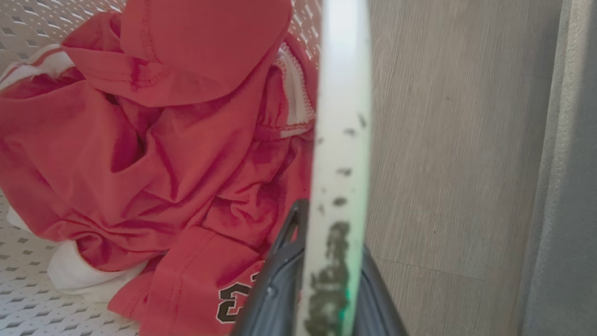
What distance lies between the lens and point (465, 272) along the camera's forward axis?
1.317ft

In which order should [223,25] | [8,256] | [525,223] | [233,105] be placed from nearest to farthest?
[223,25] → [233,105] → [8,256] → [525,223]

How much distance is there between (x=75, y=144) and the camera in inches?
7.95

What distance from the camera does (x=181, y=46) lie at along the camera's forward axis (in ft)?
0.513

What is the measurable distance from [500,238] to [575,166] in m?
0.209

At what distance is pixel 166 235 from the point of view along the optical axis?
21.6 centimetres

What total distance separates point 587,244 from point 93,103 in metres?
0.380

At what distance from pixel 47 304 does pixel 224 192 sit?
0.488ft

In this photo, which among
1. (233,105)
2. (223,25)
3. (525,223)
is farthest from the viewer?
(525,223)

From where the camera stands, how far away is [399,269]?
42.2 centimetres

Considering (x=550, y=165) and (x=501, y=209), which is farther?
(x=501, y=209)

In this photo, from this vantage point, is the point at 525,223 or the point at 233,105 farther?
the point at 525,223

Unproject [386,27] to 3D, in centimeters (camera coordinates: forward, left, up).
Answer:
(44.8, -14.7, 23.4)

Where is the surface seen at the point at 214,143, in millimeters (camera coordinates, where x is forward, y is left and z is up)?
(190, 56, 16)

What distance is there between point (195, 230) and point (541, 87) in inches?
20.23

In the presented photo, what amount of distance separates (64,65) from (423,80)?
440 millimetres

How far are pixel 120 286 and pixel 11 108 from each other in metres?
0.151

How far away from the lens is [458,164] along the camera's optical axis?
41.4 cm

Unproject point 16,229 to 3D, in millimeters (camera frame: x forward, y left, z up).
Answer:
(239, 236, -52)

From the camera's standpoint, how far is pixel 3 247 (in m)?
0.229

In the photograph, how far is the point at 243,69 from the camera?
16.7 cm

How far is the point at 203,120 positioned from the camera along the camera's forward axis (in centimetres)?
18.9

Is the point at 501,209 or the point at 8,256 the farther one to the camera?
the point at 501,209
